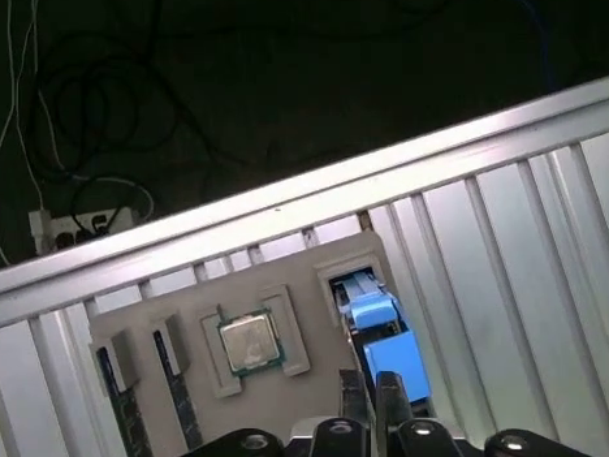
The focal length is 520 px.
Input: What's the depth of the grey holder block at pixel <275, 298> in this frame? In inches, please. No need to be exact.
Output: Its depth is about 13 inches.
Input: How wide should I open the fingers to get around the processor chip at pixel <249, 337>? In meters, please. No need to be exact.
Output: 0.03 meters or so.
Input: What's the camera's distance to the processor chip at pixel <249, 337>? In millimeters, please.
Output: Depth: 337 millimeters.
